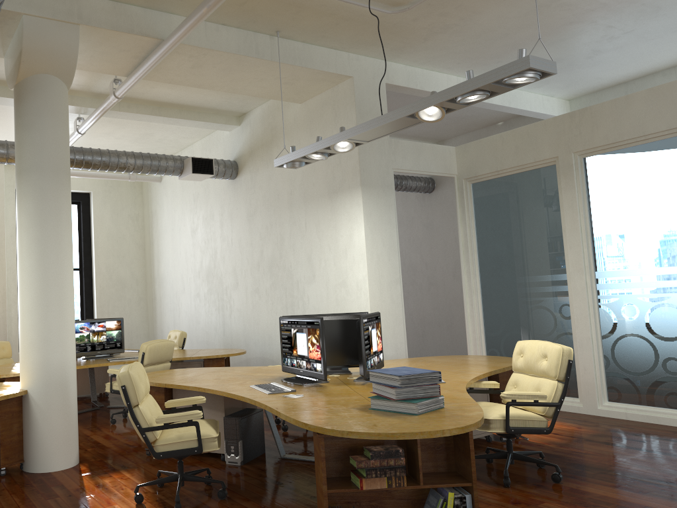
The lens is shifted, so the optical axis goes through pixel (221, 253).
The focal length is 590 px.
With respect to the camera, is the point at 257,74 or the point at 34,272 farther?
the point at 257,74

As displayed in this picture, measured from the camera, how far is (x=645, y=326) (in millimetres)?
6109

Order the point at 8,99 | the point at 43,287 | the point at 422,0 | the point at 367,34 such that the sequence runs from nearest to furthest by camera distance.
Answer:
1. the point at 43,287
2. the point at 422,0
3. the point at 367,34
4. the point at 8,99

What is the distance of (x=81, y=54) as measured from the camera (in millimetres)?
6213

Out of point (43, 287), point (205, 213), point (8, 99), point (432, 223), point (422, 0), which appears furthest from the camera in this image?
point (432, 223)

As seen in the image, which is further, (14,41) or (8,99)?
(8,99)

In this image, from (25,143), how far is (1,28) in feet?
3.66

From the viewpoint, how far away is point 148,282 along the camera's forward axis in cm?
1293

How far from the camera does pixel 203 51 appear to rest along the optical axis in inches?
248

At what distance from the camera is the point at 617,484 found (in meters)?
4.23

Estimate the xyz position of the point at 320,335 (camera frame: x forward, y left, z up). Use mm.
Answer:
(4700, -798, -655)

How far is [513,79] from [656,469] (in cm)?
321

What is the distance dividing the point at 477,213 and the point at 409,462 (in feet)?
17.2

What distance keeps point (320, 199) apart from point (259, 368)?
2707 millimetres

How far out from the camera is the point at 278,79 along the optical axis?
7185mm

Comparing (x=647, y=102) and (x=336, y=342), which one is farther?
(x=647, y=102)

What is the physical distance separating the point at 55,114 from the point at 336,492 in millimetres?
4210

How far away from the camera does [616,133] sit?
6.27 m

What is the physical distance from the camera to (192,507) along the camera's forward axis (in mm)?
4214

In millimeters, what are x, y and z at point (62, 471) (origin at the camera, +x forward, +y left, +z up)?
(5315, 1440, -1969)

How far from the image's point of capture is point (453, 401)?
3.80m

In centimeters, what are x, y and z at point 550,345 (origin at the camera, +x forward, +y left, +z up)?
(451, -253, -70)

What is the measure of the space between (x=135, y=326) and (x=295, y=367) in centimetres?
810
